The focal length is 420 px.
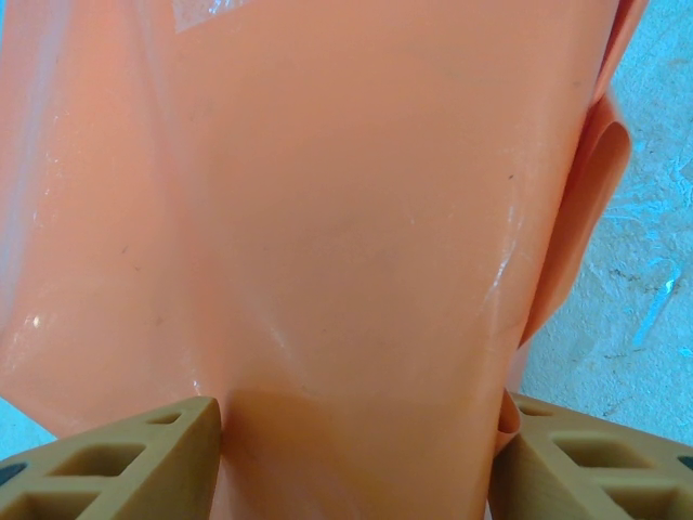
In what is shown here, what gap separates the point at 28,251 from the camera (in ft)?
0.44

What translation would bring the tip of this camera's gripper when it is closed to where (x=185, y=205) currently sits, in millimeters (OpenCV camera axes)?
(-38, -46, 5)

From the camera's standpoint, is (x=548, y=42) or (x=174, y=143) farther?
(x=174, y=143)

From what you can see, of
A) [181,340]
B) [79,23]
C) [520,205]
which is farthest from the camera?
[79,23]

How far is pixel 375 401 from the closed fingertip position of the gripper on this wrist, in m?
0.02

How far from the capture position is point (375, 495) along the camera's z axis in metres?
0.07

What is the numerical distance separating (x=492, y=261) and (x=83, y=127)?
4.90 inches

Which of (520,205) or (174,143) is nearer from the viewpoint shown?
(520,205)

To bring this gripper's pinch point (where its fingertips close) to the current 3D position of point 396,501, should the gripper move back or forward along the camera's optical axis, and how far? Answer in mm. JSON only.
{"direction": "back", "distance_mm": 24}

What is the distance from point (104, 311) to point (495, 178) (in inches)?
4.19

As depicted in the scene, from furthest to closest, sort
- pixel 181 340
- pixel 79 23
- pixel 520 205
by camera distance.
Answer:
1. pixel 79 23
2. pixel 181 340
3. pixel 520 205

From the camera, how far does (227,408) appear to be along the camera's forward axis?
8.8 centimetres

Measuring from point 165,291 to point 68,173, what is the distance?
0.183 ft

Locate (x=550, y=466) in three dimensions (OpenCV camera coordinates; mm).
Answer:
(31, 31, 62)

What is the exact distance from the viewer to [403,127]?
76mm

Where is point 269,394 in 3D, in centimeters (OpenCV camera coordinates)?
(-1.4, 2.7, 8.2)

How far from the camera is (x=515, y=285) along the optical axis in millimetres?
65

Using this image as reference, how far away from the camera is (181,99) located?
0.330 feet

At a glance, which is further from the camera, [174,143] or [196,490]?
[174,143]

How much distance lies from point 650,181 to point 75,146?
0.563 ft

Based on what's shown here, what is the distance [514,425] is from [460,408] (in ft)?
0.05

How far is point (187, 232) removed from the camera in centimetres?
9.9

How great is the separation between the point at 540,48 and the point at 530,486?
0.07 metres

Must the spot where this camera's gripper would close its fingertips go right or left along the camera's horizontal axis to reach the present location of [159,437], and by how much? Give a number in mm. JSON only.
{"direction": "left", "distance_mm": 32}

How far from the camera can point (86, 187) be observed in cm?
12.4

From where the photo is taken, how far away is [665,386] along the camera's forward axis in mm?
115

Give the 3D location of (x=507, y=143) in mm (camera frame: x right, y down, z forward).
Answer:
(27, -18, 67)
